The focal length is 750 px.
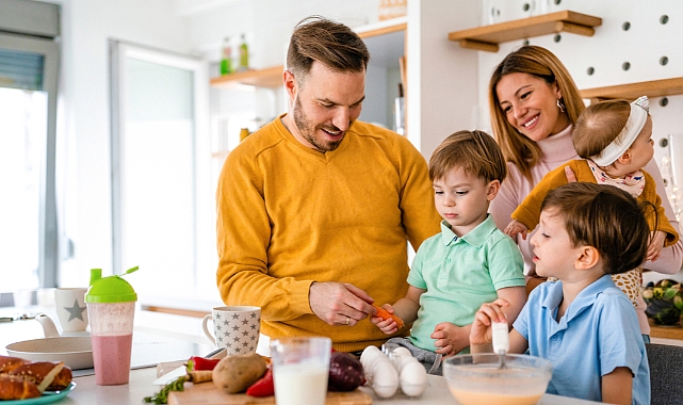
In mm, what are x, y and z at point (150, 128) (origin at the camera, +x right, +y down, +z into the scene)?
(-1363, -529, 5383)

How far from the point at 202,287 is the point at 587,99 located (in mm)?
3290

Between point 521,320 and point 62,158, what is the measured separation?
13.6ft

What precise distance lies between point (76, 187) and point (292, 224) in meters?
3.42

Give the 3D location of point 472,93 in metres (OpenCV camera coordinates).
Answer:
(0.60, -0.50, 3.46)

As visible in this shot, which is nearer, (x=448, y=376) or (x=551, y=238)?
(x=448, y=376)

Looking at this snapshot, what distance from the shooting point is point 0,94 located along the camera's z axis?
474 cm

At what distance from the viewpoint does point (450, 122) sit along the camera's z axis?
3367 millimetres

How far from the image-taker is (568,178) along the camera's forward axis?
1.94 metres

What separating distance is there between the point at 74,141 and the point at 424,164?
3487mm

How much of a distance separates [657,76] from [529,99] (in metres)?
1.06

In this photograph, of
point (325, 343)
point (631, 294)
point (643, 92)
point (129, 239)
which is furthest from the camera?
point (129, 239)

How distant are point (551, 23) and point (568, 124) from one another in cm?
96

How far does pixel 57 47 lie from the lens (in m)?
4.94

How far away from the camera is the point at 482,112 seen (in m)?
3.43

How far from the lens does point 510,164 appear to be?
2.21 meters

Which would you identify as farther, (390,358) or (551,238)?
(551,238)

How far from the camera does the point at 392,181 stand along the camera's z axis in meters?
1.94

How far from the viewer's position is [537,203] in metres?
1.97

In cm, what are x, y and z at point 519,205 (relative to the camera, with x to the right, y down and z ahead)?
(49, 1, 208)

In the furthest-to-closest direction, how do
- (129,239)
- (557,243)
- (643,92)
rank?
(129,239) > (643,92) > (557,243)

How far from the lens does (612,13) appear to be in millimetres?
3047

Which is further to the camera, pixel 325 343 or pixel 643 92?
pixel 643 92
